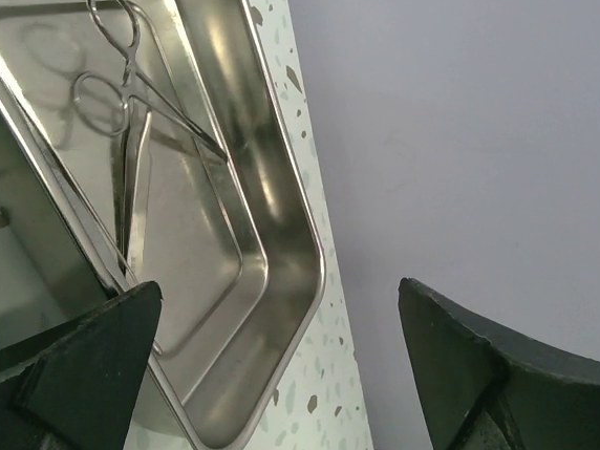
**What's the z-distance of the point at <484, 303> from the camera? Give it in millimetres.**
421mm

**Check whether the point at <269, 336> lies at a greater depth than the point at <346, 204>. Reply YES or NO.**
NO

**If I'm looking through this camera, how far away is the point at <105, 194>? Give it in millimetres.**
187mm

